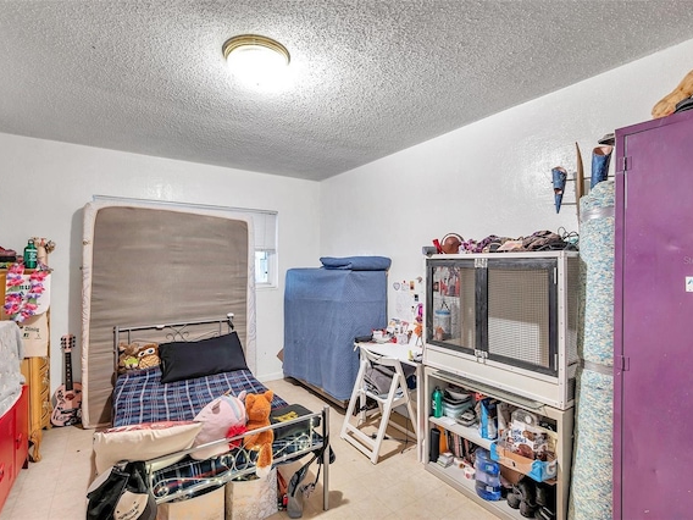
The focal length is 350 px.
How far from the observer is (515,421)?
2126 mm

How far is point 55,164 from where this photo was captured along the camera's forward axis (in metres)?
3.16

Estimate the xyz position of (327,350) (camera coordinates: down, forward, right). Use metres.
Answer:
(0.92, 3.53, -0.20)

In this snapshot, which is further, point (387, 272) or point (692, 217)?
point (387, 272)

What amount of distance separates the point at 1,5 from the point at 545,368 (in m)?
3.12

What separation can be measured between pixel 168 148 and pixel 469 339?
3158 millimetres

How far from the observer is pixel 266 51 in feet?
5.75

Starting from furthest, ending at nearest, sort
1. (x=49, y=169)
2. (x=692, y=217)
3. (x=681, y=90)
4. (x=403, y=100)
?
(x=49, y=169), (x=403, y=100), (x=681, y=90), (x=692, y=217)

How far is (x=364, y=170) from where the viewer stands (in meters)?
3.99

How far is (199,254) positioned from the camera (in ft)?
11.8

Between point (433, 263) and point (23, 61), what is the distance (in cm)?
277

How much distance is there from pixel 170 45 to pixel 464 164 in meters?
2.20

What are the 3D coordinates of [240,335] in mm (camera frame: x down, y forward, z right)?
(822, 3810, -1161)

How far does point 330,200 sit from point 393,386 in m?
2.62

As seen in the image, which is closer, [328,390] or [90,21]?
[90,21]

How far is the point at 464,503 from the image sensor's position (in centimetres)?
222

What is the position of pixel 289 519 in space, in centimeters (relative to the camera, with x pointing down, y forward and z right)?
(151, 203, -33)

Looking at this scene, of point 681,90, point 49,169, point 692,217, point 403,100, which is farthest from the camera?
point 49,169

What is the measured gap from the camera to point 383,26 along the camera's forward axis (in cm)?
164

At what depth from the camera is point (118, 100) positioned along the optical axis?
2356 mm

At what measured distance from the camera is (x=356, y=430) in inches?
114

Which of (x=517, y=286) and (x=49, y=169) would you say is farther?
(x=49, y=169)

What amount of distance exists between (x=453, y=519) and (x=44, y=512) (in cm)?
241
